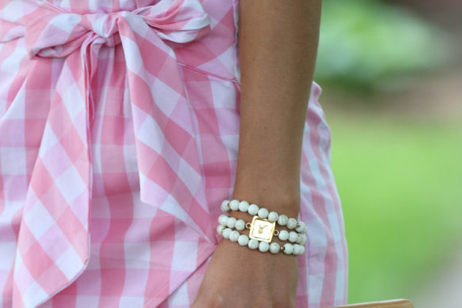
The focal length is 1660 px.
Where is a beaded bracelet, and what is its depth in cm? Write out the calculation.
Pixel: (262, 228)
Edge pixels: (219, 215), (305, 242)
Span in the image = sqrt((305 - 219)^2 + (242 - 215)^2) = 90 px
Physical span ≈ 7.1 cm
Depth = focal length * physical span / span in the image = 1660 * 7.1 / 90 = 131.0 cm
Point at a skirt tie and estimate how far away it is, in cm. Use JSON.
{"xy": [73, 122], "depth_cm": 135.8}
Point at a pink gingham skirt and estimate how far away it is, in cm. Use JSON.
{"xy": [86, 189], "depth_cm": 134.6}
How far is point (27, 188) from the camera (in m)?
1.402
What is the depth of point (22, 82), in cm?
138.3
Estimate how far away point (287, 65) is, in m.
1.333
